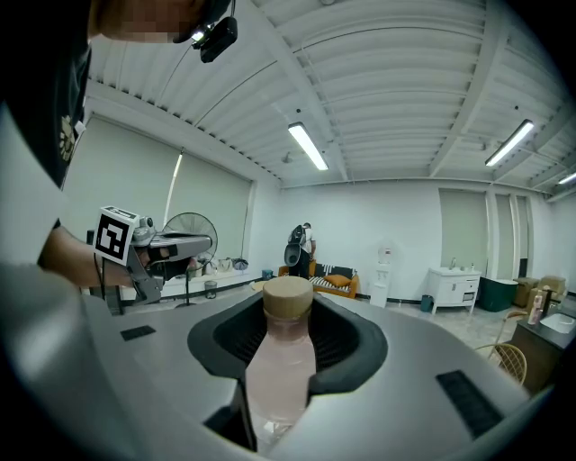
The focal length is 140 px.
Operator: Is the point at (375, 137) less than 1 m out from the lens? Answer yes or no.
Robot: No
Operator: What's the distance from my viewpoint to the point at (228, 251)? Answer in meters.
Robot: About 2.965 m
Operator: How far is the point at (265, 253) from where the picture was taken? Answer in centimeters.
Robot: About 371.1 cm
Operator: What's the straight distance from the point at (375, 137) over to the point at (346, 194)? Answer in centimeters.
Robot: About 154.1 cm
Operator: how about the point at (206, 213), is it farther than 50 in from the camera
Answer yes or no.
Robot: Yes
